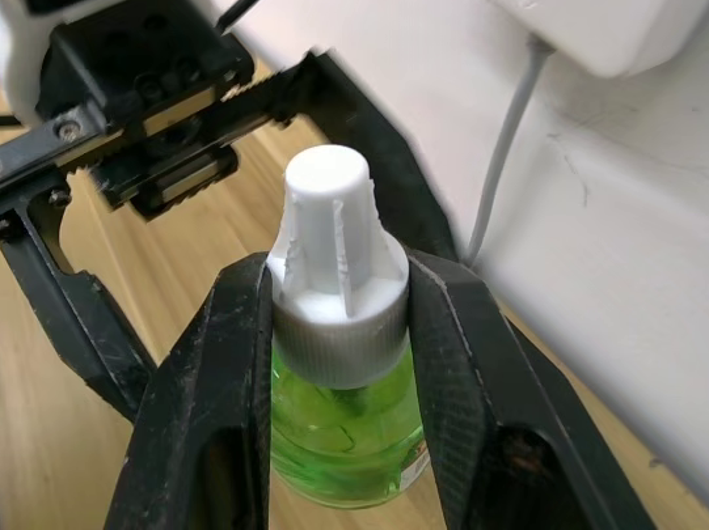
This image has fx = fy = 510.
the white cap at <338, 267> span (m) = 0.044
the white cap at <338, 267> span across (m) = 0.025
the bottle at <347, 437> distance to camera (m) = 0.101
